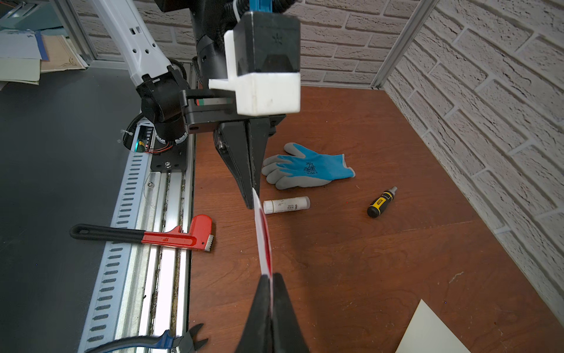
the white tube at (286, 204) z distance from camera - 40.8cm
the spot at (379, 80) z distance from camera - 83.6cm
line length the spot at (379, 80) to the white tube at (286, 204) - 74.0cm
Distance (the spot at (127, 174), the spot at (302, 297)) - 40.7cm
